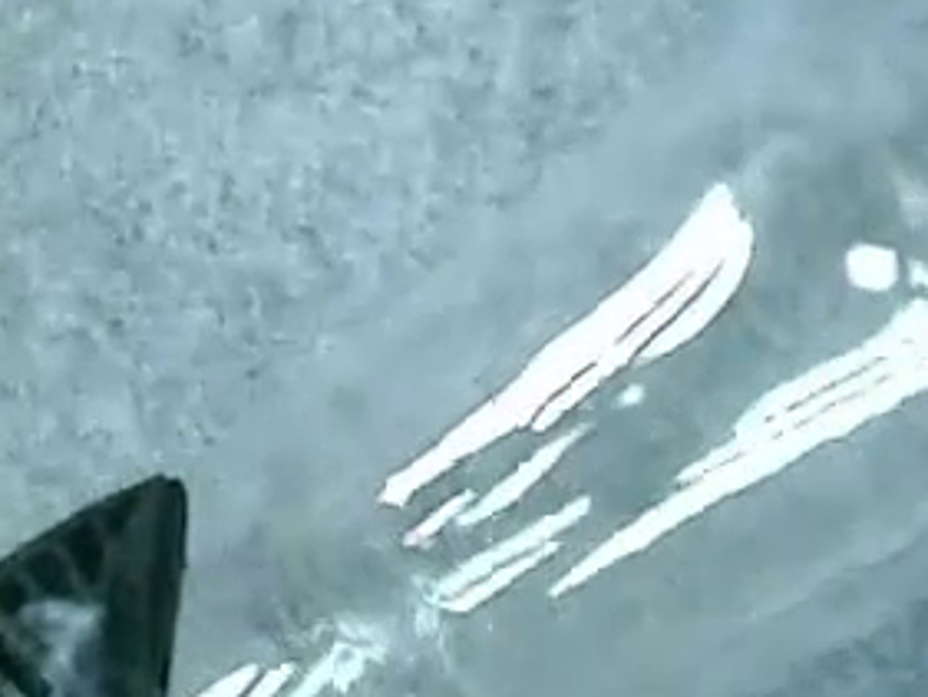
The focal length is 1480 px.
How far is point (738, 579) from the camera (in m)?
0.137
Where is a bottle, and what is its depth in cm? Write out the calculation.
Pixel: (797, 341)
Edge pixels: (546, 190), (802, 656)
Apparent size = √((802 - 546)² + (656 - 190)²) = 532 px
Real size ≈ 4.8 cm
Depth = focal length · real size / apparent size = 1480 · 4.8 / 532 = 13.4 cm
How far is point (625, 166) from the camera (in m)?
0.138
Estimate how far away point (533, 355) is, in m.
0.144
